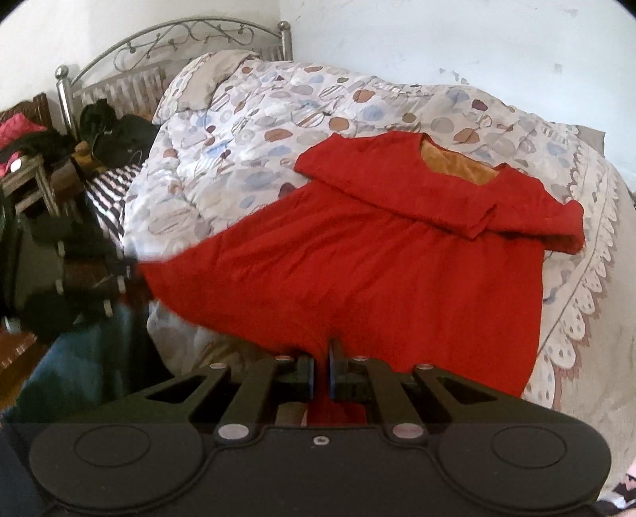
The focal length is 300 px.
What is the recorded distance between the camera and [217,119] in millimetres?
834

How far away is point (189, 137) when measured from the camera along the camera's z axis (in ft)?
2.665

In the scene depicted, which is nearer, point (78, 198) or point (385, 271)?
point (385, 271)

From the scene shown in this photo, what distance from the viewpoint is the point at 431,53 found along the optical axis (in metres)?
1.133

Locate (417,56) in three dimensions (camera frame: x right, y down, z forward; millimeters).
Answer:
(505, -1150, 1188)

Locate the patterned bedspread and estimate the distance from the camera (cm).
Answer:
(247, 131), 65.3 cm

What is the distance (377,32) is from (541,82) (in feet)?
2.998

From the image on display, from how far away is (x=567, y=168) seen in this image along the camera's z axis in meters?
0.431

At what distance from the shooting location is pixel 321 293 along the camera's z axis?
0.275 m

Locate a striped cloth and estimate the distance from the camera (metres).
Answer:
(107, 186), 0.745 metres

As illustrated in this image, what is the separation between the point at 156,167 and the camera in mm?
714

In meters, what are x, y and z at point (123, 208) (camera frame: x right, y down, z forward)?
(-0.473, -0.161, 0.584)

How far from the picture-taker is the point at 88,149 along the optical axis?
33.00 inches

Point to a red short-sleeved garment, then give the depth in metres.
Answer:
(357, 254), 0.305 metres

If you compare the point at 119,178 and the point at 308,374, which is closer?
the point at 308,374

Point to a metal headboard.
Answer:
(167, 35)

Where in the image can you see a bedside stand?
(28, 170)

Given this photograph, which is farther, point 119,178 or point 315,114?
point 119,178

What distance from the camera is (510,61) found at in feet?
2.927

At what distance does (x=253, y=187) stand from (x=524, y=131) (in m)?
0.624

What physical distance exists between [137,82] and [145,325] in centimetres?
146.0

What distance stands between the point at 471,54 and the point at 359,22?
67.0 cm

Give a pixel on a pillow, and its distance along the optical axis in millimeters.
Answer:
(210, 75), 854 millimeters
